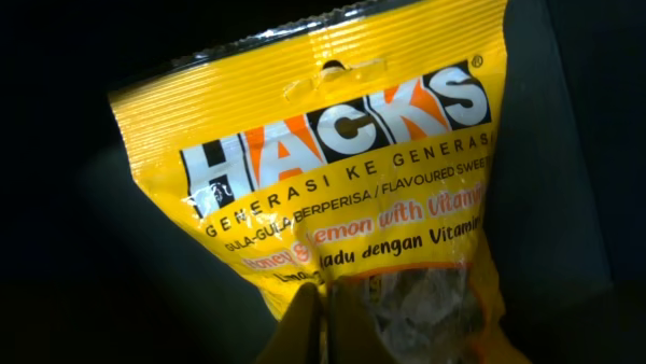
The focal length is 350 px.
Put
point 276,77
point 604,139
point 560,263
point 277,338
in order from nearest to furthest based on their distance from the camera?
1. point 277,338
2. point 276,77
3. point 604,139
4. point 560,263

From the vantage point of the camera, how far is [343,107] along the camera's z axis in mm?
95

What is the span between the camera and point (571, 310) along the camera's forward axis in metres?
0.162

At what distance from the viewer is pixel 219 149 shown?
0.317 feet

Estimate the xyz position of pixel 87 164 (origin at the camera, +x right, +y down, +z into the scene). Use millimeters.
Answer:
(-78, -6, 115)

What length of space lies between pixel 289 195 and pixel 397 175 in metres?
0.030

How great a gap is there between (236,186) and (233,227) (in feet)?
0.037

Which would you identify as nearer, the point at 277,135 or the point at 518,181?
the point at 277,135

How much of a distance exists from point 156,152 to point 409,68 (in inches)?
2.89

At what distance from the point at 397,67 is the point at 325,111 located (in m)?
0.023

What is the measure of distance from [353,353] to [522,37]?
12.0cm

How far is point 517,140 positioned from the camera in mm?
134

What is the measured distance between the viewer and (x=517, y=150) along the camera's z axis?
0.444 ft

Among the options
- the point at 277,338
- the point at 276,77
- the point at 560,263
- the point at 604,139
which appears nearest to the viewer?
the point at 277,338

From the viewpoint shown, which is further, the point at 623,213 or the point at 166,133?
the point at 623,213

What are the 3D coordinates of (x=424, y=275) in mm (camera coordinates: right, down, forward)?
(29, 26, 99)

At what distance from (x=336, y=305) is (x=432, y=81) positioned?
64mm

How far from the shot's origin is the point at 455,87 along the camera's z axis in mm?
97

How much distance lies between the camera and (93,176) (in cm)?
11.6

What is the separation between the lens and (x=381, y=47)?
3.55 inches

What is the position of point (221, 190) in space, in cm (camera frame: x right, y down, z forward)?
(-2.8, 0.2, 9.7)

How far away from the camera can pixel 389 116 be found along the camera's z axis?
0.095 metres

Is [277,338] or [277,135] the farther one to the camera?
[277,135]
